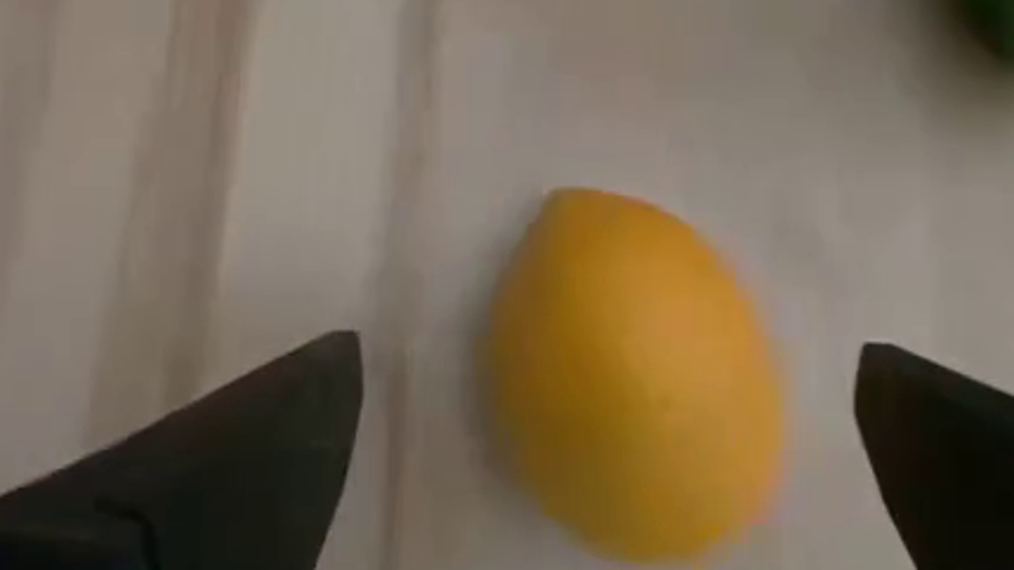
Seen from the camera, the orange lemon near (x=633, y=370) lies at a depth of 14.1 centimeters.
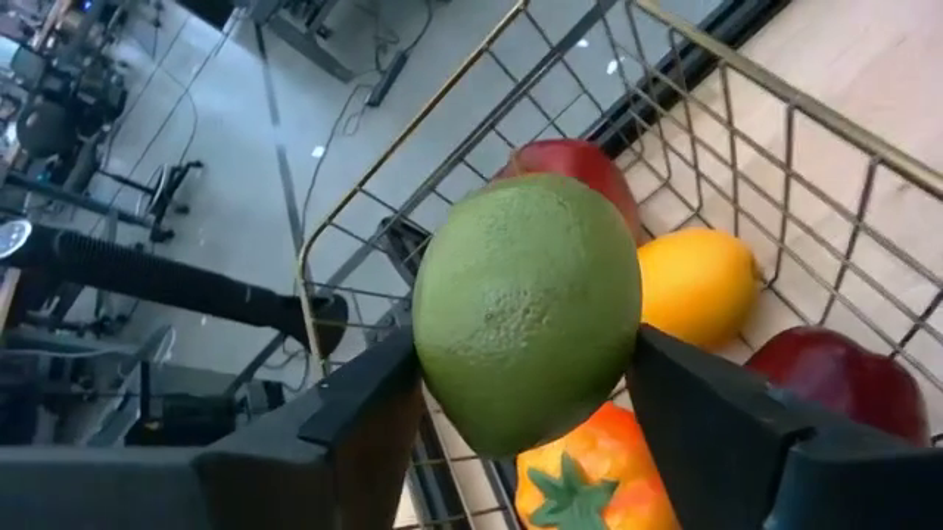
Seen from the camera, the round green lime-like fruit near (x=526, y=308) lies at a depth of 7.9 centimeters.
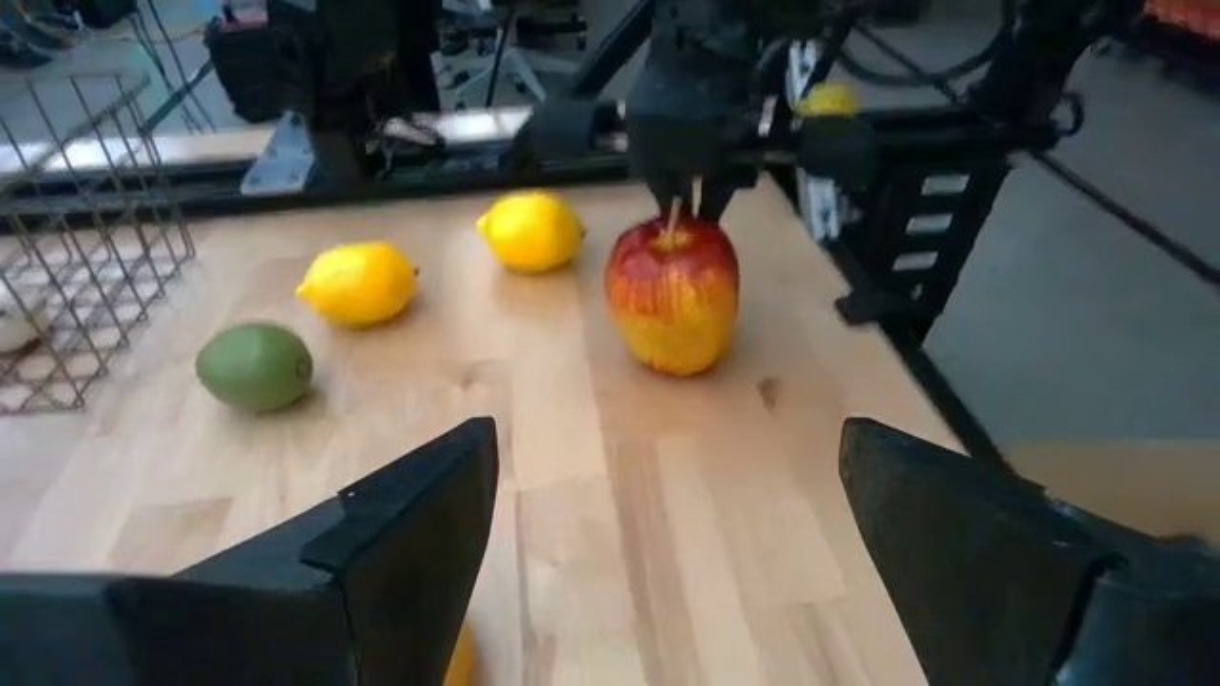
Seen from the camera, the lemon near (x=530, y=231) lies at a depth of 41.3 centimeters.
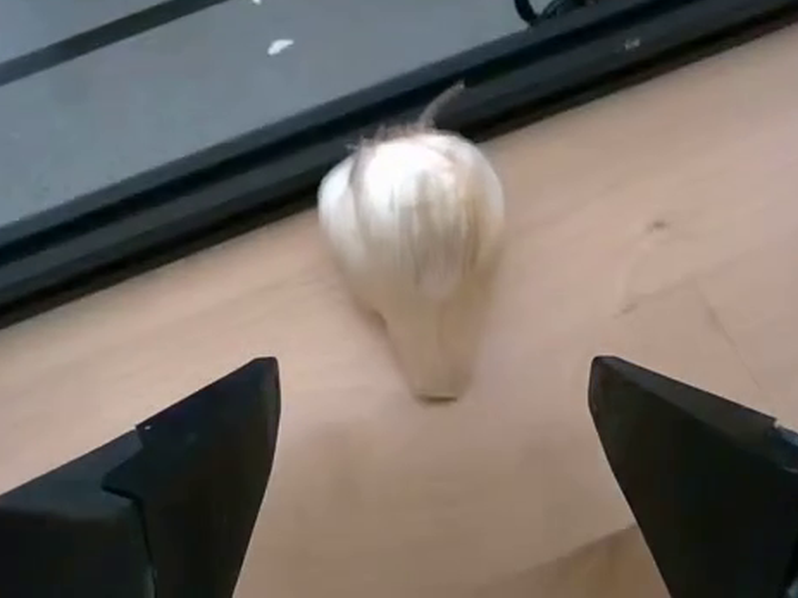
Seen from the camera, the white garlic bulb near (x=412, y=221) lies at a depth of 11.8 centimeters.
